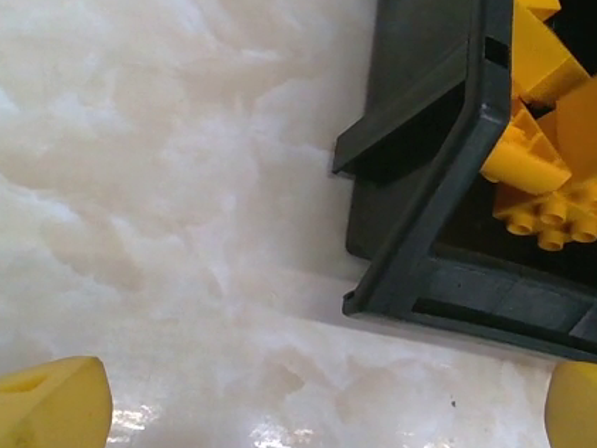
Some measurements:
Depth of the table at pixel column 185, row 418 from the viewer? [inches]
6.1 in
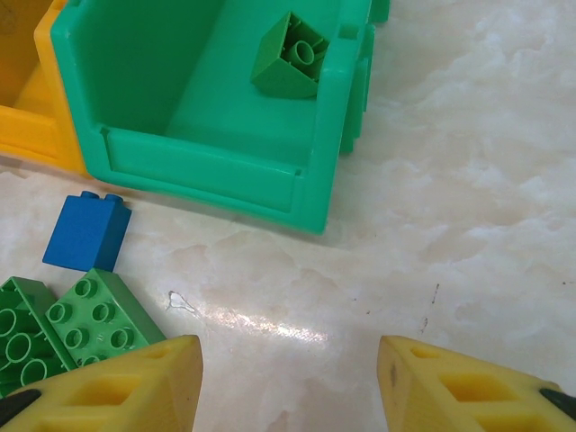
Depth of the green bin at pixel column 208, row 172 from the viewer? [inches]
6.0 in
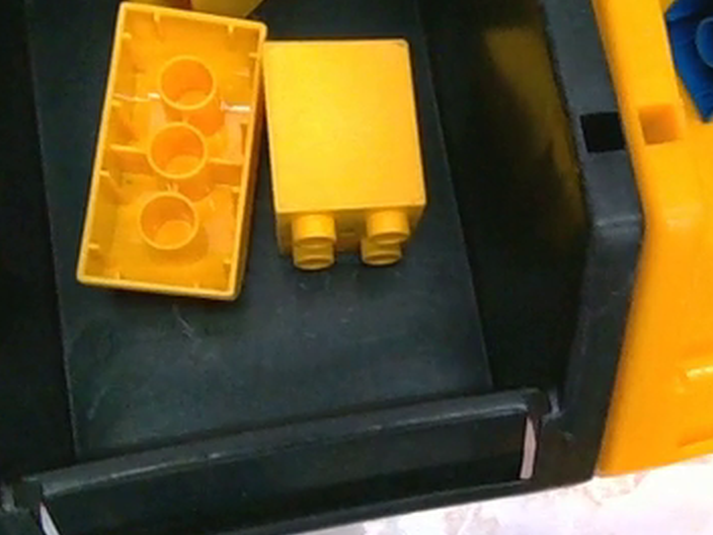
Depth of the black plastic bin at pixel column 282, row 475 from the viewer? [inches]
5.8 in
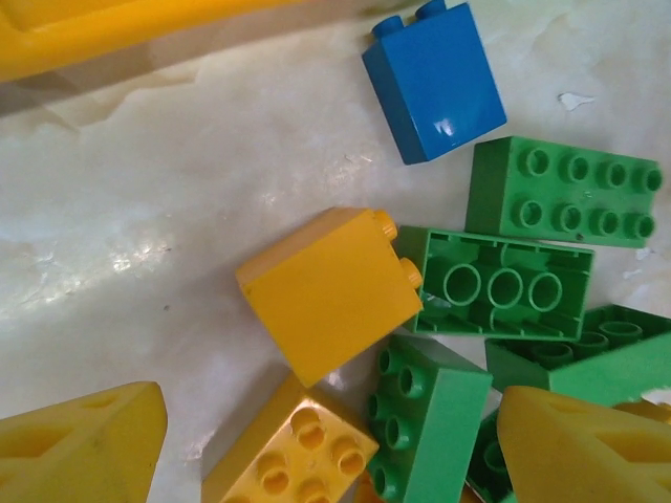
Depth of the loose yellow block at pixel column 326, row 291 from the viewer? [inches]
4.1 in
